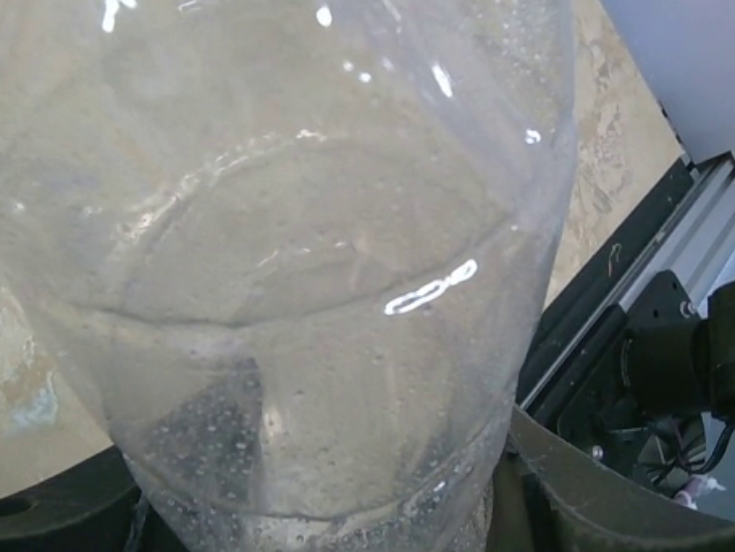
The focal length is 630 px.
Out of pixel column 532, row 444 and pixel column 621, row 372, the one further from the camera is pixel column 621, row 372.
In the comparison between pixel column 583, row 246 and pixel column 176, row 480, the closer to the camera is pixel column 176, row 480.
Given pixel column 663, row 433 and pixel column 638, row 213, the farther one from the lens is pixel column 638, row 213.
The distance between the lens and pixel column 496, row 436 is 4.0 inches.
